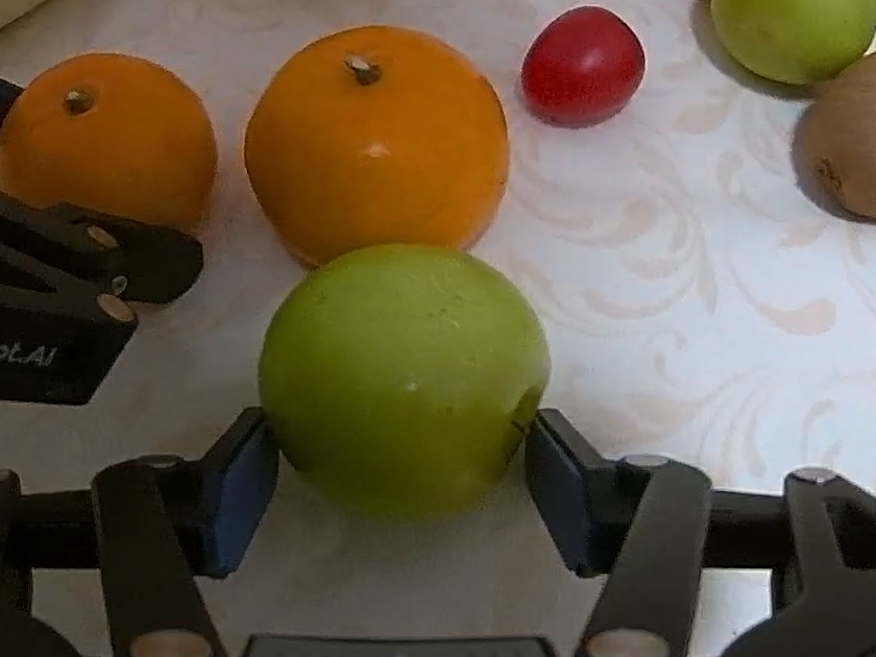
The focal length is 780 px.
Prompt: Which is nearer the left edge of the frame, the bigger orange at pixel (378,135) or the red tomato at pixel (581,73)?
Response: the bigger orange

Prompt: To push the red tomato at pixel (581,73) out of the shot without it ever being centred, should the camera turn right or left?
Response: left

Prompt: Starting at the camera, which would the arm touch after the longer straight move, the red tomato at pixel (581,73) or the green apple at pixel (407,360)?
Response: the red tomato

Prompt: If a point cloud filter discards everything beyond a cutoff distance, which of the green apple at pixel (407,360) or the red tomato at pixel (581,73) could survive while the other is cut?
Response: the green apple

